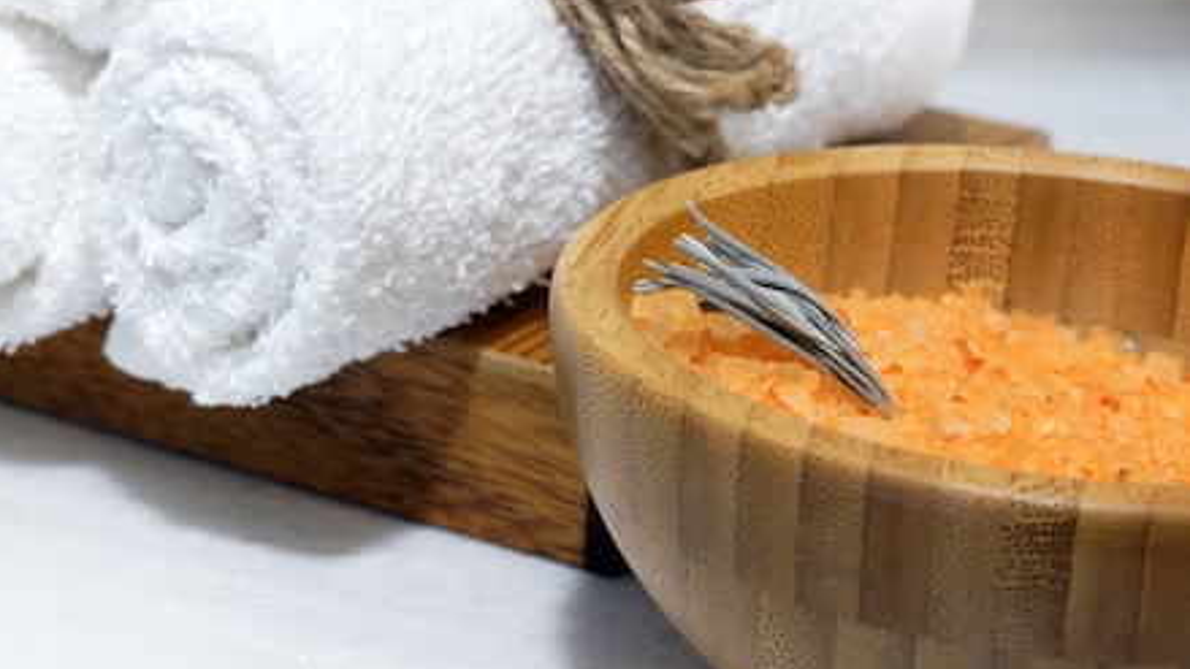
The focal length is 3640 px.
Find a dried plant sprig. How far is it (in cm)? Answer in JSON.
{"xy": [768, 304], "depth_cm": 66.6}
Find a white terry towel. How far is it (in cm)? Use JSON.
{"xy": [478, 90], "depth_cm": 73.5}
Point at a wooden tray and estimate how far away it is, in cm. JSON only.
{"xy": [326, 434], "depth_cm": 77.0}
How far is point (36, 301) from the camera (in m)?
0.76
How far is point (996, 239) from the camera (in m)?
0.72
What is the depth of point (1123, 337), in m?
0.72
